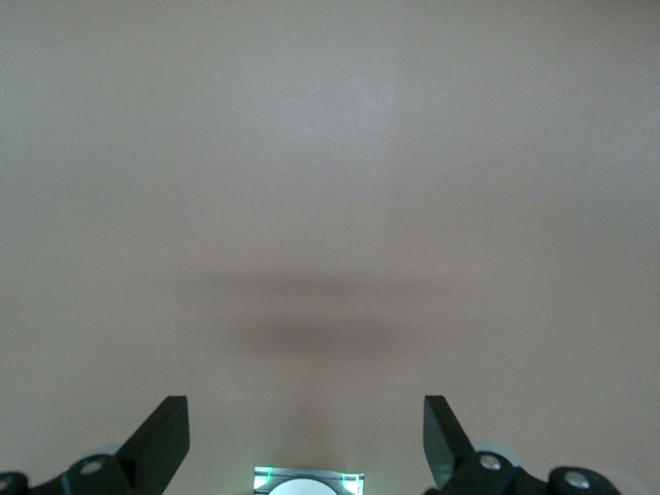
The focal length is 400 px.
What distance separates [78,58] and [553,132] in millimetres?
707

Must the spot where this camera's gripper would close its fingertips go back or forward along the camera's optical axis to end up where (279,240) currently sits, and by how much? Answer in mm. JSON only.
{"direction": "forward", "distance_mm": 462}

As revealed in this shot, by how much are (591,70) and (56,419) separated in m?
1.026

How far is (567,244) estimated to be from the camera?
0.626 meters

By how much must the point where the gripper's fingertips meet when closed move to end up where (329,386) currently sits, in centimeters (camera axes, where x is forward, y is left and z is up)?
(50.8, -0.4, -16.4)

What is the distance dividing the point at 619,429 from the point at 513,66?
2.075 feet

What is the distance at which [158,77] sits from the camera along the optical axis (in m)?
0.581

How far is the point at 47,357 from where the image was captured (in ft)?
2.180

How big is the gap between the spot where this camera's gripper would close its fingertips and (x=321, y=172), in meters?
0.478

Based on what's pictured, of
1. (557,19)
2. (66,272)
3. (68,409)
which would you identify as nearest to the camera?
(557,19)

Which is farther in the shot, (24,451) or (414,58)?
(24,451)

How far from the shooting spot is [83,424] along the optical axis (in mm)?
688

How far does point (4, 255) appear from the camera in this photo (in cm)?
63.2

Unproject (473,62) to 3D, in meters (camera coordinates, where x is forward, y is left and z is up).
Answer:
(0.576, -0.204, 0.275)

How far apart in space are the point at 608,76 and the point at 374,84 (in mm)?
342

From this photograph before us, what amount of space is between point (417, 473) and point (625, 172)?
23.71 inches

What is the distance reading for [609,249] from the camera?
62.7cm

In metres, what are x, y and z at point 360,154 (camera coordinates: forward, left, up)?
(0.601, -0.041, 0.147)

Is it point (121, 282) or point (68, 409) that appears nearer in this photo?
point (121, 282)

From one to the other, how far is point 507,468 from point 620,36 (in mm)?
696

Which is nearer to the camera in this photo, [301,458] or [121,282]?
[121,282]

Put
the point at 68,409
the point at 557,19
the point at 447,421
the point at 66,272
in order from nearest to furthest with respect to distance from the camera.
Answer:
the point at 447,421, the point at 557,19, the point at 66,272, the point at 68,409

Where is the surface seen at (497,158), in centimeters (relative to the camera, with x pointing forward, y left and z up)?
(60.1, -24.8, 14.2)

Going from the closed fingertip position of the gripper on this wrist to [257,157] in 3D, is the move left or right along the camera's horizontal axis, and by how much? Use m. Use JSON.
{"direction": "left", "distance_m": 0.104}

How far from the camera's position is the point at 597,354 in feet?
2.166

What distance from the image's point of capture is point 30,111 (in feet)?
1.939

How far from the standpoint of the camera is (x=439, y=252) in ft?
2.063
